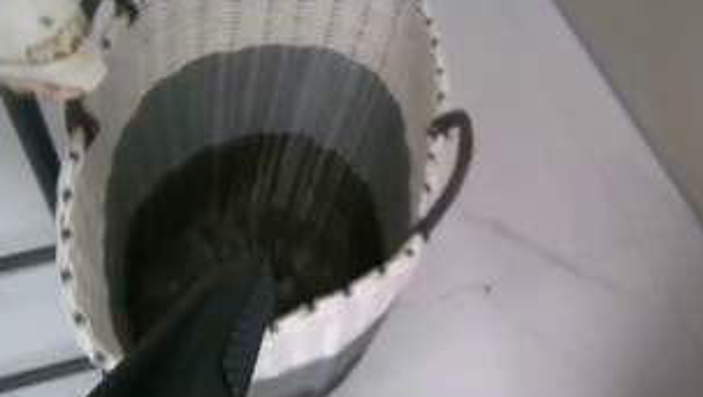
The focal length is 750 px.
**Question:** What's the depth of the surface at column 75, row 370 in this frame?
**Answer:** 41.5 inches

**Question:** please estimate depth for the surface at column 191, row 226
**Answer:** 43.4 inches

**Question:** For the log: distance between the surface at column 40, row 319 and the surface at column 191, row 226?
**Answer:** 9.1 inches

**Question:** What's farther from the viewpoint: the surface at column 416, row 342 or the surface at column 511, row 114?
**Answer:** The surface at column 511, row 114

